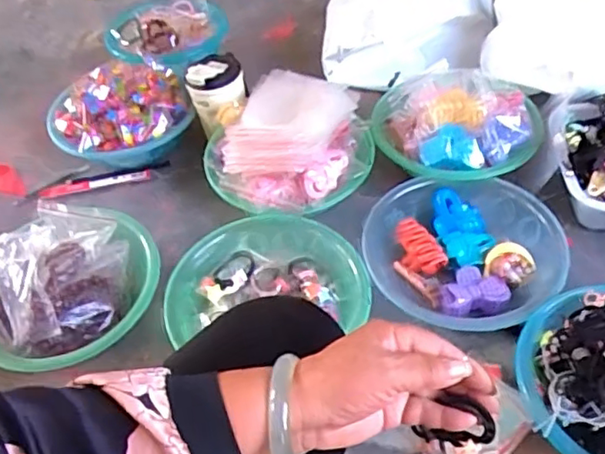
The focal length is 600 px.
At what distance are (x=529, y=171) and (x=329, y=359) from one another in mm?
560

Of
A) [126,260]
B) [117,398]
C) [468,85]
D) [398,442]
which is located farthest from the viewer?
[468,85]

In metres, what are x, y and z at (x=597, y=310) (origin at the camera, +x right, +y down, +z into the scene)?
(0.318, 0.090, 0.648)

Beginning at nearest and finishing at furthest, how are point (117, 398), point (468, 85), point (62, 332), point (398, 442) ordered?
point (117, 398), point (398, 442), point (62, 332), point (468, 85)

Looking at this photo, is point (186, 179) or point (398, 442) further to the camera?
point (186, 179)

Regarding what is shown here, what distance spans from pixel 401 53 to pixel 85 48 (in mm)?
738

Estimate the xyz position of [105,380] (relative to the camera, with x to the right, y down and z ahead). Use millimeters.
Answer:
(-124, 97, 381)

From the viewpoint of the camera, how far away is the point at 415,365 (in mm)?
381

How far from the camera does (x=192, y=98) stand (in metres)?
0.95

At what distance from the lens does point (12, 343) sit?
0.73m

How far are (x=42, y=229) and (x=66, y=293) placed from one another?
113 millimetres

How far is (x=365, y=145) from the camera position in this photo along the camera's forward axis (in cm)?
87.6

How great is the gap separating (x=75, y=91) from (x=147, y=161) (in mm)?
197

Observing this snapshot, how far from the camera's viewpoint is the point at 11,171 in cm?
103.1

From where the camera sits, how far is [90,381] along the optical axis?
38.9 centimetres

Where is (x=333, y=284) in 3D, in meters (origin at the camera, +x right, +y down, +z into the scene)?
(0.039, 0.071, 0.746)

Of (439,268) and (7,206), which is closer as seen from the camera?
(439,268)

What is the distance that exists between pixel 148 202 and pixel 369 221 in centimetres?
37.5

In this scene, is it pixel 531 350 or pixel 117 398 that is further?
pixel 531 350

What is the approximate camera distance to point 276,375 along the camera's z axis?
15.39 inches

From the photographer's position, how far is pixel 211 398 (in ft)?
1.30

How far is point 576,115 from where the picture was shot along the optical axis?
0.86 metres

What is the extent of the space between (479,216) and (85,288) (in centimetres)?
52.8
